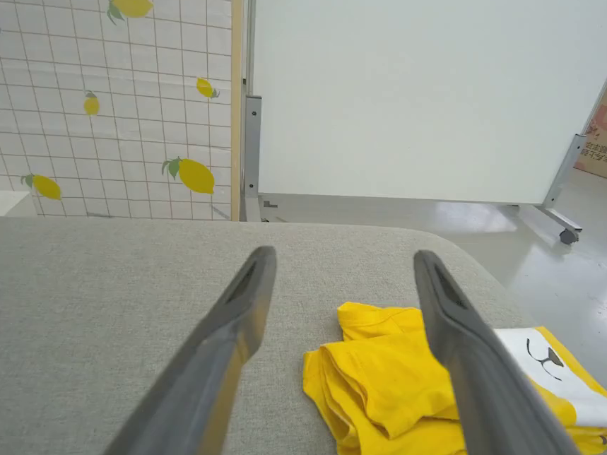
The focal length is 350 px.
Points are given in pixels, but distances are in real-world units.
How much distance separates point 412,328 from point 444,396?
0.085 meters

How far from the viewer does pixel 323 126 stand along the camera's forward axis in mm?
1021

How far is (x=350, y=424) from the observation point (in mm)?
189

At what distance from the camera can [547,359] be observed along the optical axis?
269mm

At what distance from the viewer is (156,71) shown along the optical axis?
74.8 centimetres

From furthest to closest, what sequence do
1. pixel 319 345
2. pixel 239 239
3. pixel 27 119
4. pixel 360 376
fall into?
pixel 27 119
pixel 239 239
pixel 319 345
pixel 360 376

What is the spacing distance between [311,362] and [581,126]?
1385mm

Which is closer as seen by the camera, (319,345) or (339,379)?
(339,379)

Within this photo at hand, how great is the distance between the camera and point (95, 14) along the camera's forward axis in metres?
0.682

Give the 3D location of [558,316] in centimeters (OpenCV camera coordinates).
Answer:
(68.4, 23.9, 87.8)

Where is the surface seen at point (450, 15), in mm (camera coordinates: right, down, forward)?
(395, -571, 898)

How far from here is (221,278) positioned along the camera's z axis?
1.051 ft

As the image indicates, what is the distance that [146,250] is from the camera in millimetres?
347

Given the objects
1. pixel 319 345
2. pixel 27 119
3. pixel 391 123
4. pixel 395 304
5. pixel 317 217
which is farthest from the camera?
pixel 317 217

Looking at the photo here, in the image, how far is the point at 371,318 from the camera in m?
0.272

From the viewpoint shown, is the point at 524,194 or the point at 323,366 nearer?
the point at 323,366

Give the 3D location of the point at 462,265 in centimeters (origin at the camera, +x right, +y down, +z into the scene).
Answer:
(19.3, 4.6, 41.0)

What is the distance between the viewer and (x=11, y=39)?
0.686 m

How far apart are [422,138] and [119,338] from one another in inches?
40.80

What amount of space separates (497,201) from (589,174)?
1.237m

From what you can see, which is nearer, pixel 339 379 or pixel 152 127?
pixel 339 379

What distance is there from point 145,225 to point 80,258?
7.9 centimetres

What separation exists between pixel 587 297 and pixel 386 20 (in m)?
0.974
